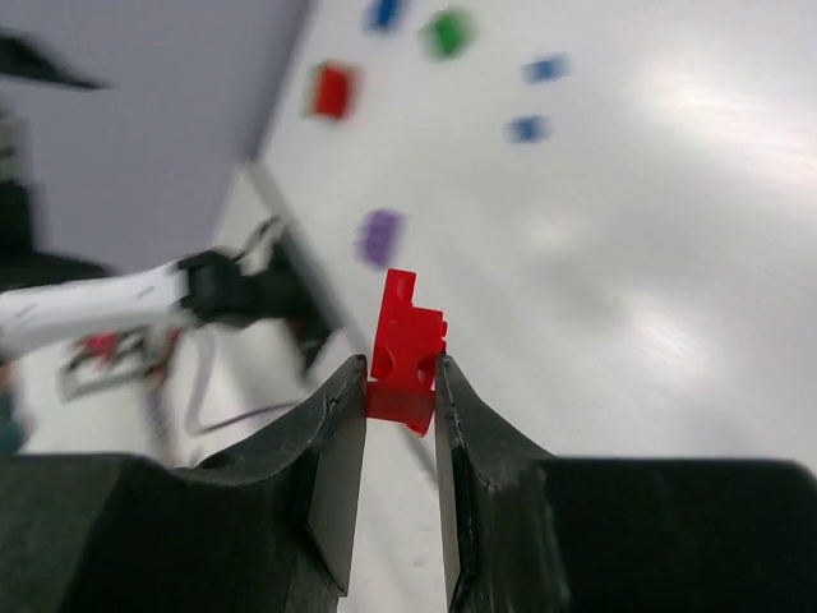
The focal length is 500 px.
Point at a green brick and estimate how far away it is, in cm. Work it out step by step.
Position in the image: (447, 32)
Edges: (428, 40), (468, 26)
Apparent size = √((468 − 428)² + (40 − 26)²) = 42 px
Real size ≈ 3.9 cm
Depth = focal length × real size / apparent size = 500 × 3.9 / 42 = 46.4 cm
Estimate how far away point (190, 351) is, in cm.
98.3
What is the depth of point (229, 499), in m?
0.045
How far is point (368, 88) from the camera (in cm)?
57.4
